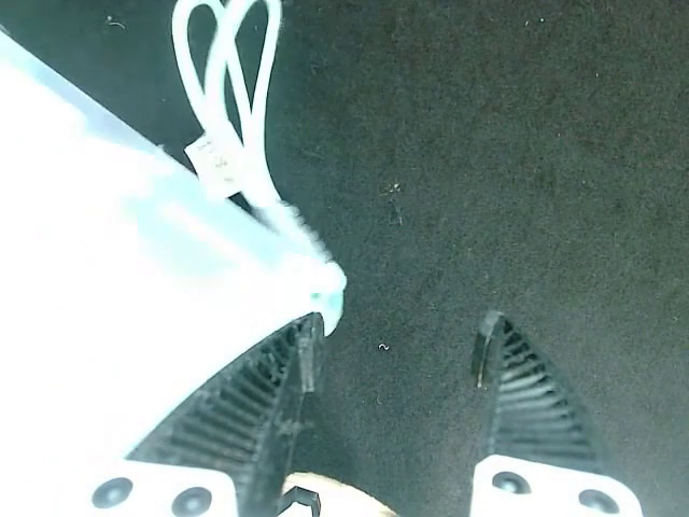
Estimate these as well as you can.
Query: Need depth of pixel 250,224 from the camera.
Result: Around 221 millimetres.
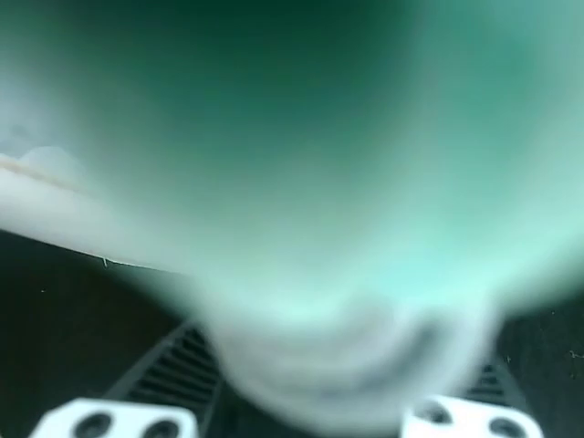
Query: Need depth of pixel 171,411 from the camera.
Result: Around 76 millimetres.
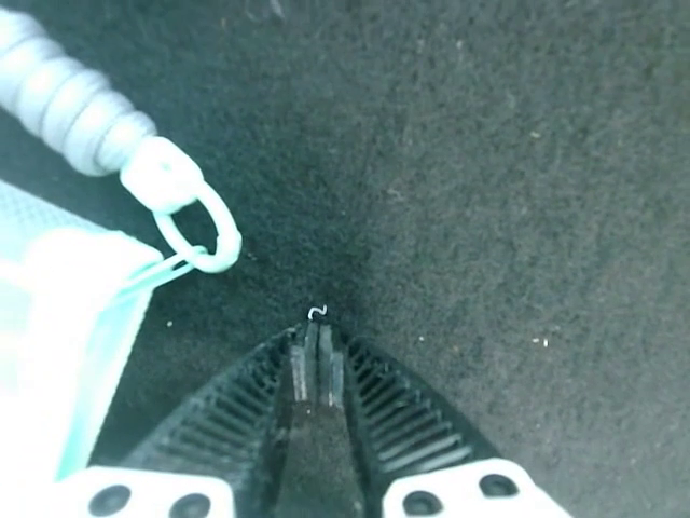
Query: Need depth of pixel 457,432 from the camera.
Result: Around 92 millimetres.
